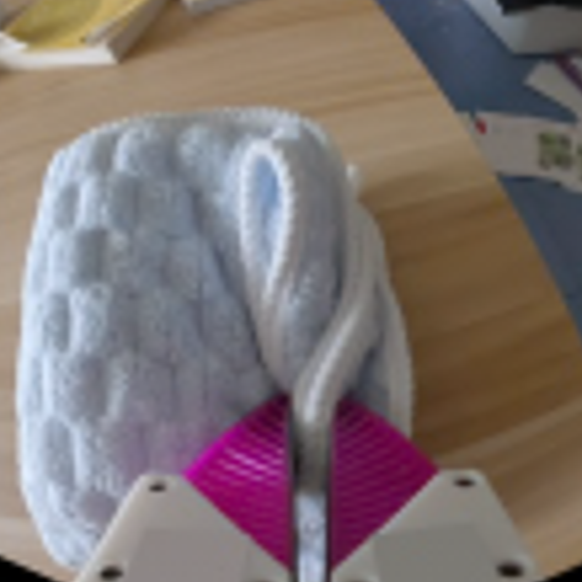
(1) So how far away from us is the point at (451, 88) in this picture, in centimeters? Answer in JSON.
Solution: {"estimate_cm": 132.9}
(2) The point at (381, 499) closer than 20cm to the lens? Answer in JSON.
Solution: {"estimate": true}
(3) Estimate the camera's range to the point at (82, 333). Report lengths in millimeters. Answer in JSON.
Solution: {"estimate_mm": 132}
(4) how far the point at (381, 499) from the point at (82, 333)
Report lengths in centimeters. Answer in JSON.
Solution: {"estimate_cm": 9.6}
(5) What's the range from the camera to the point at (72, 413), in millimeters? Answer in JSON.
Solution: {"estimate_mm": 125}
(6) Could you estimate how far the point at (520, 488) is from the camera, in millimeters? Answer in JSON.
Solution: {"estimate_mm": 185}
